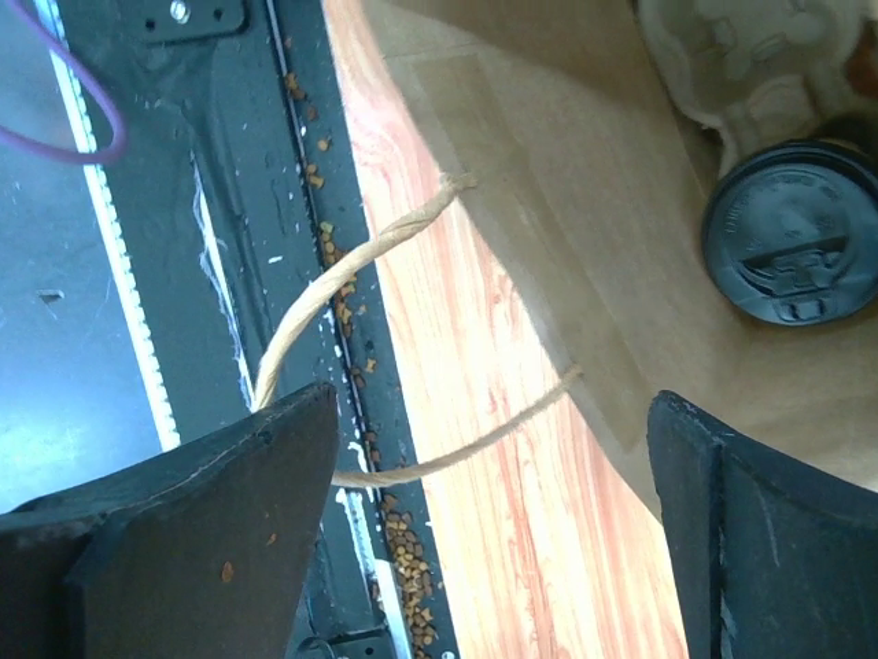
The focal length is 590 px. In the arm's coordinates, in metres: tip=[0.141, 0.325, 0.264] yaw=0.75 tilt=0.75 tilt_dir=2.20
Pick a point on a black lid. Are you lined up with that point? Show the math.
Black lid: pixel (801, 223)
Spot straight below the gripper: (469, 305)
Offset right in the picture ~ 0.154 m
Offset up in the picture ~ 0.048 m
Picture right, in the arm's axes = (cos(yaw), sin(yaw)) = (cos(0.75), sin(0.75)) = (0.732, 0.682)
Picture up, in the arm's axes = (-sin(yaw), cos(yaw)) = (-0.682, 0.732)
Move = offset right * picture right + offset up * picture up = 0.154 * (0.732, 0.682) + 0.048 * (-0.682, 0.732) = (0.080, 0.140) m
Target = tip + move = (0.141, 0.325) + (0.080, 0.140) = (0.221, 0.465) m
Distance to move = sqrt(0.080**2 + 0.140**2) = 0.161 m
Lined up (within 0.02 m)? 0.161 >= 0.02, so no
